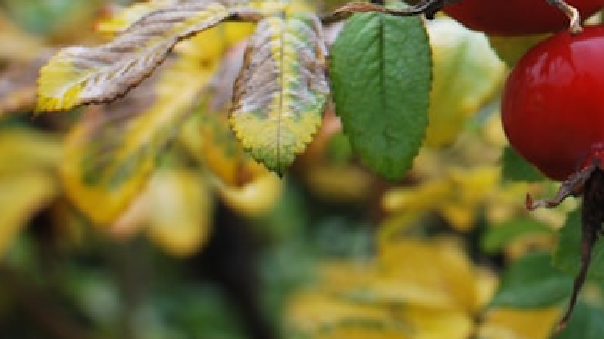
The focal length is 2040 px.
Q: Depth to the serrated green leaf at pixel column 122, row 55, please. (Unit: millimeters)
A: about 203 mm
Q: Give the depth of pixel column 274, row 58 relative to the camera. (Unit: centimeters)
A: about 20.4 cm
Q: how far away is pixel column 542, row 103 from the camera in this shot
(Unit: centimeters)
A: about 20.2 cm
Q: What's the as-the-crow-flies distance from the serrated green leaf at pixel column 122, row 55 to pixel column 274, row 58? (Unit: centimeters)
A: about 1.5 cm
